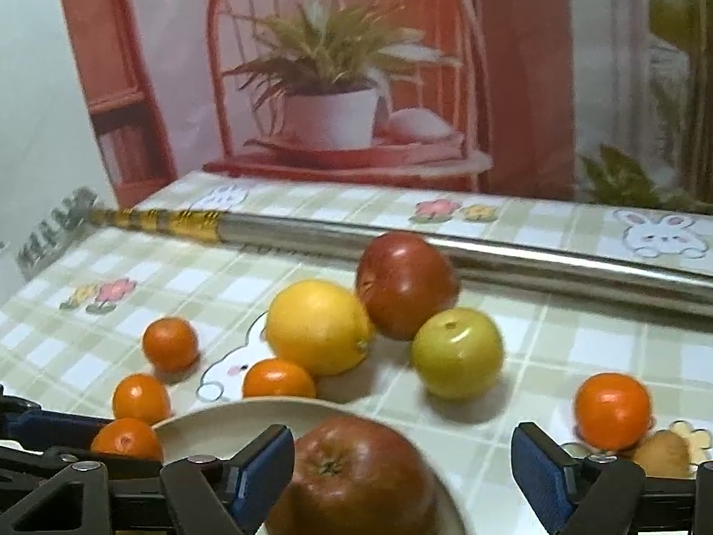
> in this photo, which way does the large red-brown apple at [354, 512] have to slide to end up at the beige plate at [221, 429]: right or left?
left
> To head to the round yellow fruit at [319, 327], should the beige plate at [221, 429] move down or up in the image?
up
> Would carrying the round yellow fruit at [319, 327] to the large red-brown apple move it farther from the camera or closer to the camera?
closer
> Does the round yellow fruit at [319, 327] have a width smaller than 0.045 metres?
no
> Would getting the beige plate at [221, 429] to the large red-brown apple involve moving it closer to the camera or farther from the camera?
closer
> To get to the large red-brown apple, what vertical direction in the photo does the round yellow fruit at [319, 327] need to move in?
down
